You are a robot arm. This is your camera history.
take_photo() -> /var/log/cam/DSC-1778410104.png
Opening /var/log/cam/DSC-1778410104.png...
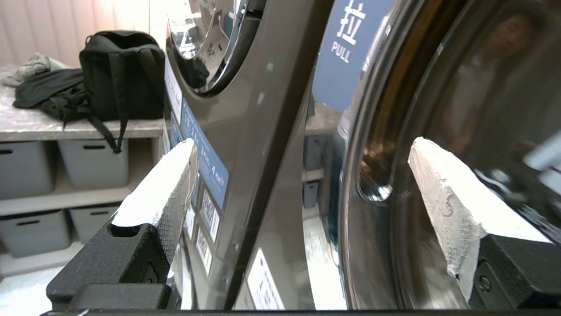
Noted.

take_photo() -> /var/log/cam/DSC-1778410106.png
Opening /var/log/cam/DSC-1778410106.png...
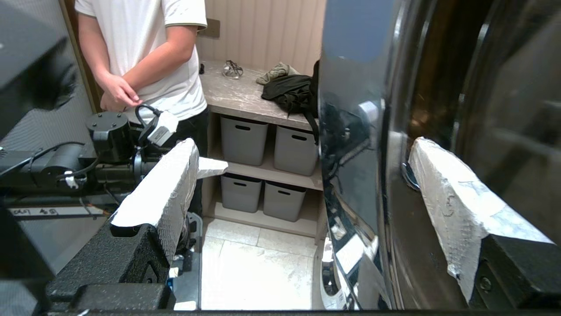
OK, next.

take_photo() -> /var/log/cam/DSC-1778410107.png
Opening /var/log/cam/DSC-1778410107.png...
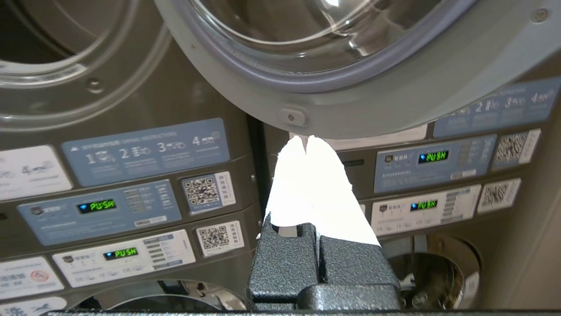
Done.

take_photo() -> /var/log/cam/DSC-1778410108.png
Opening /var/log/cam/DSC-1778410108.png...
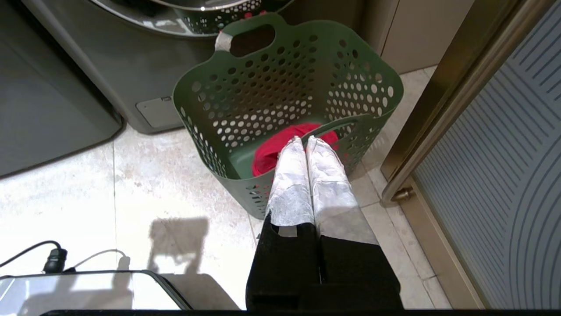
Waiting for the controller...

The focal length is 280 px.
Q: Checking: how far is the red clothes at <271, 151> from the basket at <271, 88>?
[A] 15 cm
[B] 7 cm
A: [A]
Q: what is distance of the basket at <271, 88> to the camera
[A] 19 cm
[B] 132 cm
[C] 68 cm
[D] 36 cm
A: [C]
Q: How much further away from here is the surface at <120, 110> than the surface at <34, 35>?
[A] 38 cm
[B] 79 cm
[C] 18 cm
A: [C]
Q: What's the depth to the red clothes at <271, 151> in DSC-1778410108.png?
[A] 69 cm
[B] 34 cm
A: [A]
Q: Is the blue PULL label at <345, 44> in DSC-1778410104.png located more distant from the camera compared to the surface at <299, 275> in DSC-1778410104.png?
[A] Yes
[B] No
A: [B]
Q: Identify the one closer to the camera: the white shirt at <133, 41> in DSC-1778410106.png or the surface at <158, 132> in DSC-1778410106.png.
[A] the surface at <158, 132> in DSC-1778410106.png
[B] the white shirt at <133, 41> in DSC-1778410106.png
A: [A]
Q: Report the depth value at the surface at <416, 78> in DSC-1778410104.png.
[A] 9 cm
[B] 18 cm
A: [B]
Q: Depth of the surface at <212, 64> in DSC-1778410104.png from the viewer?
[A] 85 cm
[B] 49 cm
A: [B]
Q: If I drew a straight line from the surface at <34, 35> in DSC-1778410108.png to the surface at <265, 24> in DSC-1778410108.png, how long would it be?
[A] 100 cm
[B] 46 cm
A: [B]
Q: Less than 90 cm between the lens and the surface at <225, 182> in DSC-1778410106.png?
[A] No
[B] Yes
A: [A]
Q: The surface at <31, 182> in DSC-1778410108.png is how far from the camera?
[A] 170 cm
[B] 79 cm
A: [B]
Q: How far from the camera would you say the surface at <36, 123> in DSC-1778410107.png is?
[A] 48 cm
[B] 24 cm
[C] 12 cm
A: [A]
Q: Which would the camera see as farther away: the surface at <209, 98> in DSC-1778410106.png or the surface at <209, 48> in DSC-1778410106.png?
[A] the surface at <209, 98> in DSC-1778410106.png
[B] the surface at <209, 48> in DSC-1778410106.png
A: [B]
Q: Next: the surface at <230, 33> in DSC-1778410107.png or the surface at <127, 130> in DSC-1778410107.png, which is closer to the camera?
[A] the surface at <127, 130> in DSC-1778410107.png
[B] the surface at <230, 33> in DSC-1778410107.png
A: [B]
